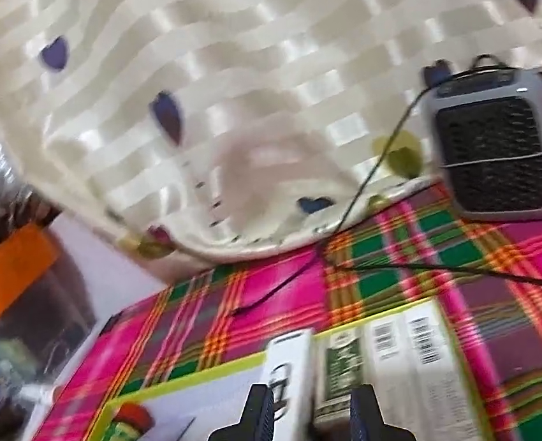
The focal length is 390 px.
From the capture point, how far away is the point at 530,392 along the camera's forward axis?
0.157m

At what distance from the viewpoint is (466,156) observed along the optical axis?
306 millimetres

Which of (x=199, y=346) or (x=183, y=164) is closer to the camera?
(x=199, y=346)

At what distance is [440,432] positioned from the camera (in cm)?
13.3

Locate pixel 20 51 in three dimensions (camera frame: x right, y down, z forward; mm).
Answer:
(-350, -252, 432)

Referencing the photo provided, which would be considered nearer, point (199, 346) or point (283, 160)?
point (199, 346)

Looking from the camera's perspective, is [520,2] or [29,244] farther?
[29,244]

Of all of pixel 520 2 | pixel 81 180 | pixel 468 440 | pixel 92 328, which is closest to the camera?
pixel 468 440

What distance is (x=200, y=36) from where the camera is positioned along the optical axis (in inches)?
14.45

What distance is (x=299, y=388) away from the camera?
7.40 inches

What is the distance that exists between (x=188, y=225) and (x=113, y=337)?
22.8 centimetres

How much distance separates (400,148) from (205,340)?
314 mm

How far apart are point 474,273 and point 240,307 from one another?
0.771 feet

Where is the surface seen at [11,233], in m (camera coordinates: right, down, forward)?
(-0.395, -0.001, 0.504)

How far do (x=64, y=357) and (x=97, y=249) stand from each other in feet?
0.600

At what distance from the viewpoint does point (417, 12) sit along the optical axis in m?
0.366

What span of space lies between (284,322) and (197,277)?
25.0 centimetres

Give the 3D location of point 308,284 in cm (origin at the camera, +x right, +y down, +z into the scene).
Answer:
(3.7, 6.3, 38.1)

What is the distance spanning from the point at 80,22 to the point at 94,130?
0.492 feet

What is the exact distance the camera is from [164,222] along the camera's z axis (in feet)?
1.470

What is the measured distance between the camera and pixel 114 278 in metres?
0.615

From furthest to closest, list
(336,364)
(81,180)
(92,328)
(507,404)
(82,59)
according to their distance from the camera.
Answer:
(92,328)
(81,180)
(82,59)
(336,364)
(507,404)

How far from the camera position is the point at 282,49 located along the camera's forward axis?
0.427 m
